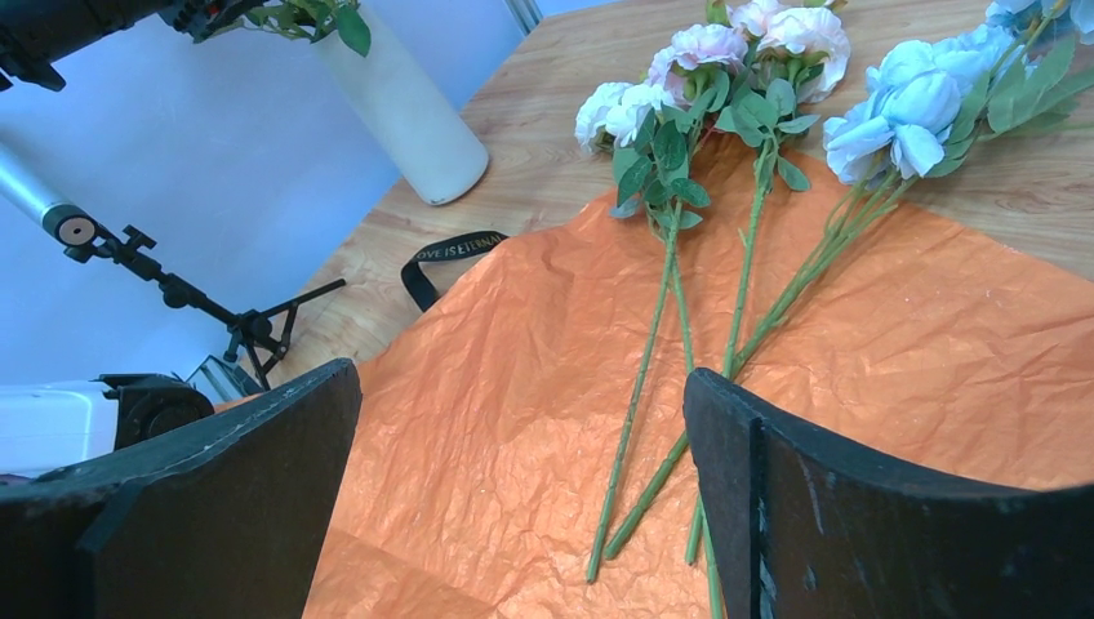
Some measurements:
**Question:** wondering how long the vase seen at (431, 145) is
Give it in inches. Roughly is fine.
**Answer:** roughly 7 in

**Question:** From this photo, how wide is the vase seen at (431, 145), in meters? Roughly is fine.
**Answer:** roughly 0.09 m

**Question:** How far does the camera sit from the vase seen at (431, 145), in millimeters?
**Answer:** roughly 611 mm

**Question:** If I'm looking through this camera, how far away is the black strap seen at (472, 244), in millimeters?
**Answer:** roughly 566 mm

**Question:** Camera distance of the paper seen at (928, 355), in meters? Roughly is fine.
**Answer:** roughly 0.29 m

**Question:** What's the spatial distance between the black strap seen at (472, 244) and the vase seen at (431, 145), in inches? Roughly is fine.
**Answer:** roughly 5 in

